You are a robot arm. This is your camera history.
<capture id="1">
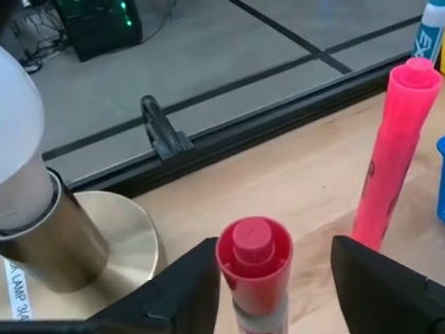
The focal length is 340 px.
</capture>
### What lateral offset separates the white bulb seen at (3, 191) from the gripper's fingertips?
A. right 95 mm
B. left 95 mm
B

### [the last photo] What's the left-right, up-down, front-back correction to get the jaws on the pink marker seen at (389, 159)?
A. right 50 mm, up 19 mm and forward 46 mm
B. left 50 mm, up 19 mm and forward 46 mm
A

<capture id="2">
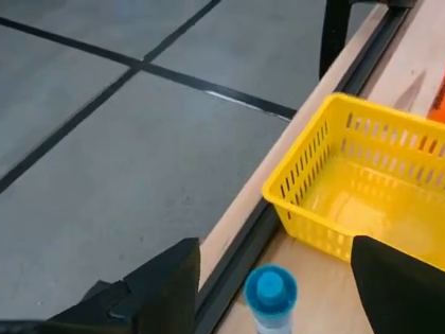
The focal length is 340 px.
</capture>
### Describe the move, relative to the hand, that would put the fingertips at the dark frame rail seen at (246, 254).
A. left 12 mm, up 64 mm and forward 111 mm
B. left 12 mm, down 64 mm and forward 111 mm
B

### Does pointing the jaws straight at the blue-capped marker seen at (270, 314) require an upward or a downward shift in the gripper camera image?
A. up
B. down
B

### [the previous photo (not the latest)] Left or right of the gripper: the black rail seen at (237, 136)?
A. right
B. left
B

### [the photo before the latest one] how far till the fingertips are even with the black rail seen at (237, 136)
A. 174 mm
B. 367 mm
A

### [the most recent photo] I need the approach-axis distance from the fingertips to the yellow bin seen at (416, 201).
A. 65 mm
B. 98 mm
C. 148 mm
C

